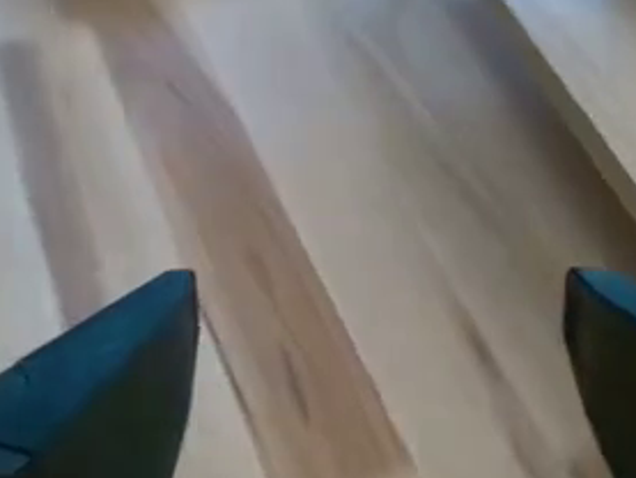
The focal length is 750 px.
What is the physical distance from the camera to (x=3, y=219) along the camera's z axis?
0.271 meters

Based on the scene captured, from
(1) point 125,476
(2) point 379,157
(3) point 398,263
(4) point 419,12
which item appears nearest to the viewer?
(1) point 125,476

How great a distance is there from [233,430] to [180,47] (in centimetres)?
17.4

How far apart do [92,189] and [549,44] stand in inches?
7.28

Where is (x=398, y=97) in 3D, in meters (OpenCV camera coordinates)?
(0.035, -0.062, 0.323)

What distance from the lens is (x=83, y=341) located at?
8.1 cm

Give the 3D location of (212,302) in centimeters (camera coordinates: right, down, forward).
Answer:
(-3.6, 2.1, 26.1)

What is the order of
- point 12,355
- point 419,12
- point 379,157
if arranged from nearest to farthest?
point 12,355, point 379,157, point 419,12

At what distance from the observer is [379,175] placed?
0.299 m

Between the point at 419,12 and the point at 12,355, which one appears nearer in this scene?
the point at 12,355

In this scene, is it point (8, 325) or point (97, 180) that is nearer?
point (8, 325)

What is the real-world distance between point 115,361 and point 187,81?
0.256 metres

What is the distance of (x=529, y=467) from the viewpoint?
0.790 feet

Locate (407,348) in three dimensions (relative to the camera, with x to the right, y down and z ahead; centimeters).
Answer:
(3.1, 3.7, 25.9)

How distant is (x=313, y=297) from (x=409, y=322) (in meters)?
0.035

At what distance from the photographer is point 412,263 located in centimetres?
27.8

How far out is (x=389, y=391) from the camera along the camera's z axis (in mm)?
250

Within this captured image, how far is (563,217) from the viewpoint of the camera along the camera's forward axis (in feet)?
0.970

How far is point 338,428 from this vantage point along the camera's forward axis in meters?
0.242

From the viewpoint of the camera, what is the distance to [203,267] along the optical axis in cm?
26.8

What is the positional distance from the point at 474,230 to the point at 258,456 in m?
0.118

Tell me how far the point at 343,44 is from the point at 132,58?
0.313 ft

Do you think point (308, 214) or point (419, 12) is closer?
point (308, 214)
